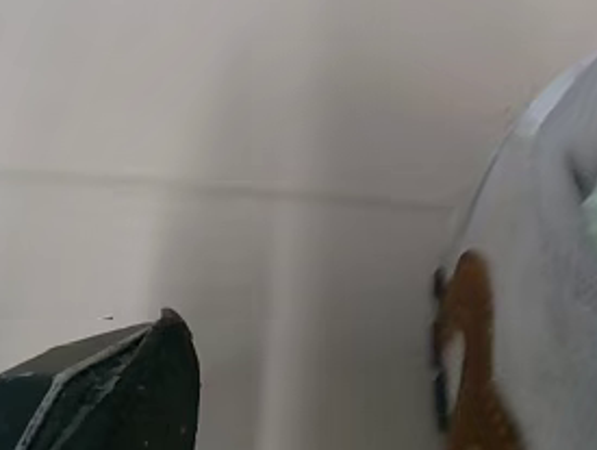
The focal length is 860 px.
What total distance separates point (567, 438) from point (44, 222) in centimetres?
11.4

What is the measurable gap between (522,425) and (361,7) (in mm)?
123

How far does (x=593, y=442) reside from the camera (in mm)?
90

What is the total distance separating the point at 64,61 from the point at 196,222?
0.170 ft

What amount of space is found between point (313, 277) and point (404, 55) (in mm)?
59

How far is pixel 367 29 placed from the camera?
0.196m

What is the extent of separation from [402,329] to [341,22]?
0.077 metres

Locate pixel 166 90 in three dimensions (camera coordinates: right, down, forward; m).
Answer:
(-0.028, -0.029, 0.189)

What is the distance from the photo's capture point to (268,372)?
15.3 centimetres

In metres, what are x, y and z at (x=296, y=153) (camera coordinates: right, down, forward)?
(0.000, -0.015, 0.179)

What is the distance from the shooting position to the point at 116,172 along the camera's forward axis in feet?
0.584

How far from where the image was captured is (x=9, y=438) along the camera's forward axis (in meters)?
0.069

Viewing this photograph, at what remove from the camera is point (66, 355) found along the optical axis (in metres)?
0.082

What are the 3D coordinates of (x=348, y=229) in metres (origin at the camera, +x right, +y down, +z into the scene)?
(0.010, 0.001, 0.169)

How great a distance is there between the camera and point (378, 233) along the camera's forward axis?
16.8 cm

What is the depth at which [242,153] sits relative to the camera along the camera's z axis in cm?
18.0

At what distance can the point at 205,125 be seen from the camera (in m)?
0.184
